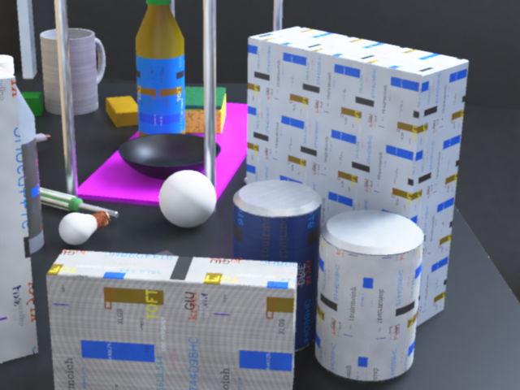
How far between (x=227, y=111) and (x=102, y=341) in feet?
2.252

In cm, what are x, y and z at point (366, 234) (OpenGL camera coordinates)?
(7.6, -2.8, -66.1)

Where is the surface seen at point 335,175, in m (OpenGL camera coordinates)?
(0.061, 0.015, -0.746)

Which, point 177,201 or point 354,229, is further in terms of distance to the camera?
point 177,201

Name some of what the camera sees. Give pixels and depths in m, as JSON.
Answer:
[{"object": "bowl", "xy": [165, 153], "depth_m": 1.102}, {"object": "box", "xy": [171, 322], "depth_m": 0.635}]

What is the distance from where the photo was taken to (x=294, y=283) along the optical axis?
24.58 inches

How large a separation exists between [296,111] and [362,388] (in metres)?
0.227

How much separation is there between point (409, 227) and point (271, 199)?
102 mm

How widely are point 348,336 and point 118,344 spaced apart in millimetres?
163

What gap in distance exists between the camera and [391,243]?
64.8cm

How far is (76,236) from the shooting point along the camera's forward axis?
2.886 feet

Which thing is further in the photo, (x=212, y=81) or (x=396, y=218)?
(x=212, y=81)

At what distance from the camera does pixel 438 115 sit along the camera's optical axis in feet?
2.285

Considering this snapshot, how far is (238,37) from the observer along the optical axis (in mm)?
3919

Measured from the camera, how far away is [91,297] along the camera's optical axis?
2.079 feet

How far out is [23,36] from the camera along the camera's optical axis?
4012mm

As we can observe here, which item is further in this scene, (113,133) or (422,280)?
(113,133)

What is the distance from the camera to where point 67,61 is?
3.103 ft
